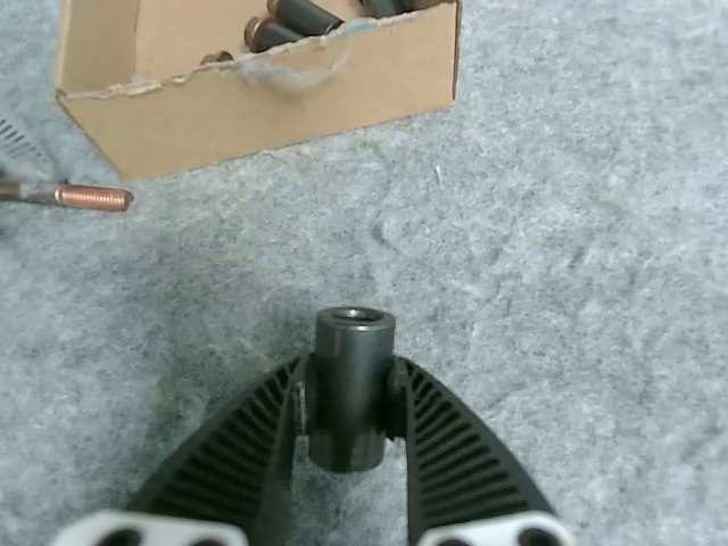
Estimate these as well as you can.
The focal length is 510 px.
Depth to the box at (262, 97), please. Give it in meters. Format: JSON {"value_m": 0.199}
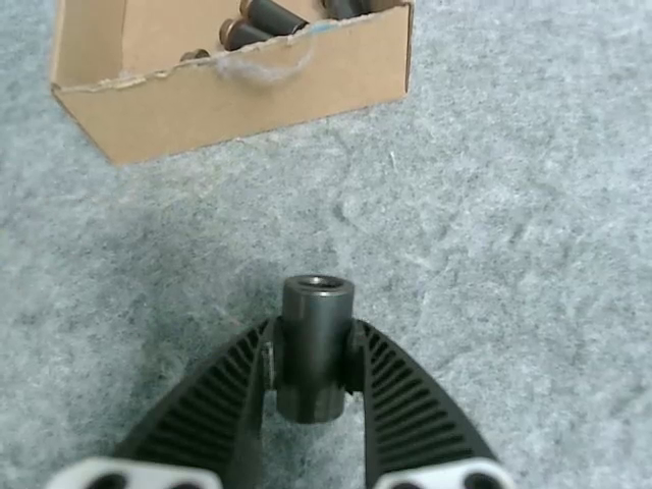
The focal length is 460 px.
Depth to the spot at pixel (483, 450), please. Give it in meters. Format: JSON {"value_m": 0.082}
